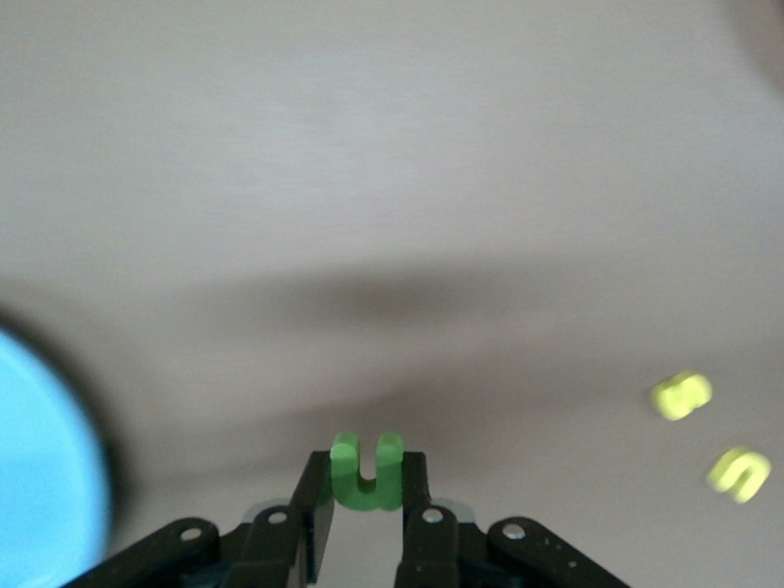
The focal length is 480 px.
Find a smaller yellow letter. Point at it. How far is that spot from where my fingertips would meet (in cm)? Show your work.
Where the fingertips would meet: pixel (366, 478), depth ≈ 16.4 cm
Smaller yellow letter: pixel (739, 474), depth ≈ 26.1 cm
Ahead = object depth − fingertip depth = 26.1 − 16.4 = 9.7 cm
Right of the fingertips ≈ 20.1 cm
Down from the fingertips ≈ 3.5 cm
Distance = √(ahead² + right² + down²) = √(9.7² + 20.1² + 3.5²) = 22.6 cm
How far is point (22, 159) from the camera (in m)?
0.213
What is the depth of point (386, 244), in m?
0.231
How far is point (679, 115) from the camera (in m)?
0.231
